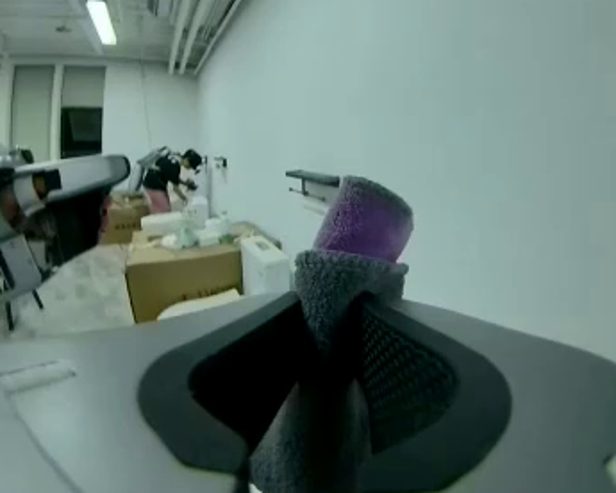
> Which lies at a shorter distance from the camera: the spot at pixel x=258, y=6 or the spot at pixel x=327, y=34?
spot at pixel x=327, y=34
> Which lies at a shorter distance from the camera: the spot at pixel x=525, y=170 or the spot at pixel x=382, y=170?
spot at pixel x=525, y=170
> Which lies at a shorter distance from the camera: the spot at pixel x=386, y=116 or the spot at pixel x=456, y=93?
spot at pixel x=456, y=93
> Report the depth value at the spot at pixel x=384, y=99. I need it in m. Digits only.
0.759
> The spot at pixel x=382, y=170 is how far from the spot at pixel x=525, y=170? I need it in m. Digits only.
0.450
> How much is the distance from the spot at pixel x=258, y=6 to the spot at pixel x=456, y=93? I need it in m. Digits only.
1.894
